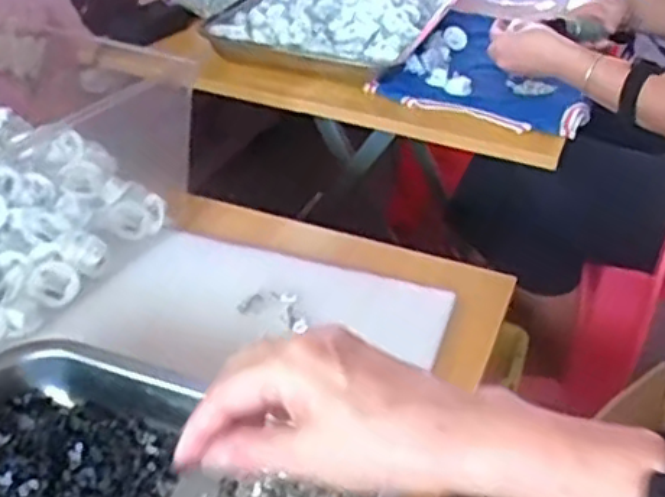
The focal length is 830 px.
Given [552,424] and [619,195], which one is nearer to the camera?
[552,424]

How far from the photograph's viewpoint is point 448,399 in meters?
0.390

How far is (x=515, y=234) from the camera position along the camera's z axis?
117.1 centimetres

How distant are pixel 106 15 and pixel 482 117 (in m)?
0.514

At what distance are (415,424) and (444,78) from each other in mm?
735

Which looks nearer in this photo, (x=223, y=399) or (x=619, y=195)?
(x=223, y=399)

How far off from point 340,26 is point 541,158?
329mm

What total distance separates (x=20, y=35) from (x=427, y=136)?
488 mm

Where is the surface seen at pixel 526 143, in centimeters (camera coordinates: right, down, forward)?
(22.5, -12.1, 93.7)

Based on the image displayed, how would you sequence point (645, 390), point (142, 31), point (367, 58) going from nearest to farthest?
point (645, 390) → point (367, 58) → point (142, 31)

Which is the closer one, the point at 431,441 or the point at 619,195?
the point at 431,441

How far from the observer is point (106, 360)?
1.861ft

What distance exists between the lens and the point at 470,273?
2.415 feet

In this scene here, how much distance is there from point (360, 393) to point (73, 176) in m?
0.427

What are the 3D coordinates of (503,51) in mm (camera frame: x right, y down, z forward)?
(219, -253, 1034)

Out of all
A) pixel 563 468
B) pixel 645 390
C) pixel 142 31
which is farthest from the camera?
pixel 142 31

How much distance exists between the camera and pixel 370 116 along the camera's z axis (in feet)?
3.229

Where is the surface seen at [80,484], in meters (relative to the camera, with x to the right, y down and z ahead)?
(-0.143, 0.135, 0.511)

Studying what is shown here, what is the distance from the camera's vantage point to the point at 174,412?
562 mm

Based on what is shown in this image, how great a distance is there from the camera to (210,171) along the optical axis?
1.598 metres

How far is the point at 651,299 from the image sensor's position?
1.070m

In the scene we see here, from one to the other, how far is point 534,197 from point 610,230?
11.7 centimetres

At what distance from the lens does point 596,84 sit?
959 millimetres
